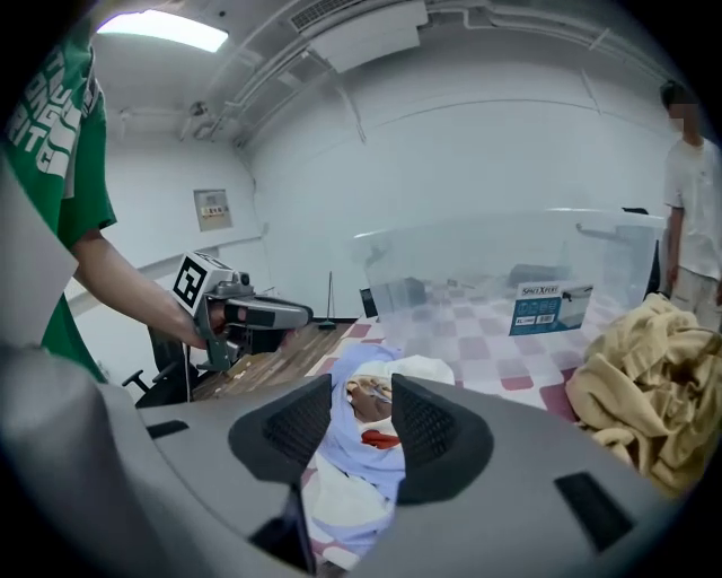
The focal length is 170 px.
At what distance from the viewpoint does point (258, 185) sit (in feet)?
6.589

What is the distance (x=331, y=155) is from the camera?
1.533 m

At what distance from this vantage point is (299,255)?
2.147 metres

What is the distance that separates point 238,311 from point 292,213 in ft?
7.134

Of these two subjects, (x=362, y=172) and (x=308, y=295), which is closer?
(x=362, y=172)

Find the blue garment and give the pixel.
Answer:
(344, 422)

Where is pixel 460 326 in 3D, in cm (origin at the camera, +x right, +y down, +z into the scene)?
(15.7, 5.3, 24.1)

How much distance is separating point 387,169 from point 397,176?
121mm

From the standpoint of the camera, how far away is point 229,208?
5.923 feet

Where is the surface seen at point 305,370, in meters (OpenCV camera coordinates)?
(-0.541, 0.763, 1.550)

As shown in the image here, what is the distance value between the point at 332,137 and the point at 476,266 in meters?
2.115

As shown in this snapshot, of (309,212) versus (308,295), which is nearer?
(309,212)

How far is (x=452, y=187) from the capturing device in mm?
1245

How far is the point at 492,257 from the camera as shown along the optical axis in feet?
0.601

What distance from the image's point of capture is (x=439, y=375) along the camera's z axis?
0.871 ft

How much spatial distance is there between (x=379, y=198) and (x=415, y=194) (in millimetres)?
349

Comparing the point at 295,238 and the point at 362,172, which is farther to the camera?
the point at 295,238

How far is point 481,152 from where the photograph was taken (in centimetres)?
102.4
